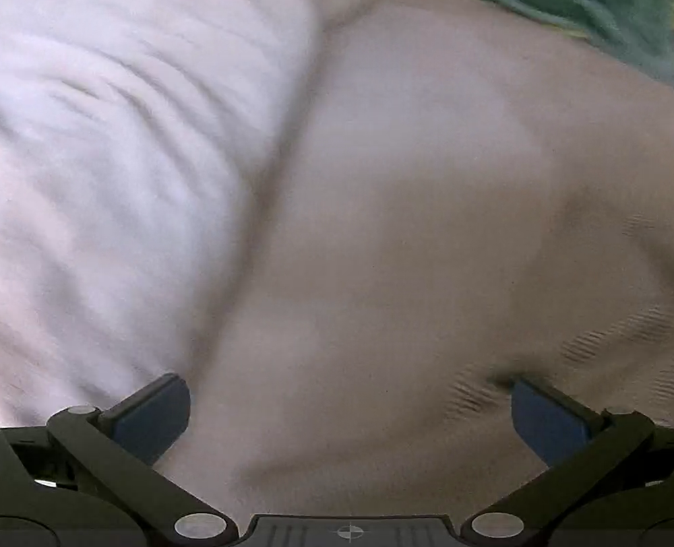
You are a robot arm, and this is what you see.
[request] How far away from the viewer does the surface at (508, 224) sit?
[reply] About 36.5 centimeters.
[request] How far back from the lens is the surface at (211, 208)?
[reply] About 23.4 centimeters.
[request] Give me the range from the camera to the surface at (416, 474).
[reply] About 23.1 centimeters.
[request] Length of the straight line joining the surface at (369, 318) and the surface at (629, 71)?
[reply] About 66.4 centimeters.
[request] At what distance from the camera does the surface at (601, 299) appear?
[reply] About 32.2 centimeters.
